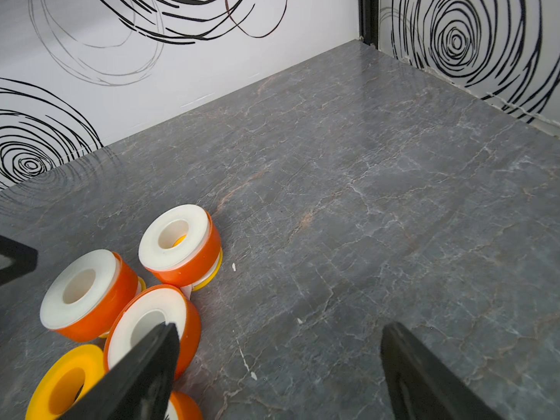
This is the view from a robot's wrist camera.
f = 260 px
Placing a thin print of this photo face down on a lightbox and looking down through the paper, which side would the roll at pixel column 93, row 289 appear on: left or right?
Right.
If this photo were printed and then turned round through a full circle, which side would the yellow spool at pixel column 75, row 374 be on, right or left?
Left.
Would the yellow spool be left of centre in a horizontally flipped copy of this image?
No.
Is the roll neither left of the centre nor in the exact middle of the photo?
No.
